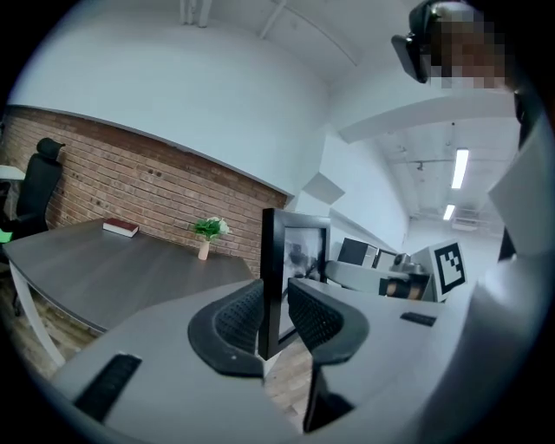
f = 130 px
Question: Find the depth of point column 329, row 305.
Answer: 6.8 centimetres.

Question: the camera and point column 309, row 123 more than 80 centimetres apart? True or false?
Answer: True.

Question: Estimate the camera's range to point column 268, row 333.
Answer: 10.3 centimetres.

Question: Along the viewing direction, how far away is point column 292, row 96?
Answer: 104.1 centimetres.

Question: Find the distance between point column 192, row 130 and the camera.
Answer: 71.5 centimetres.

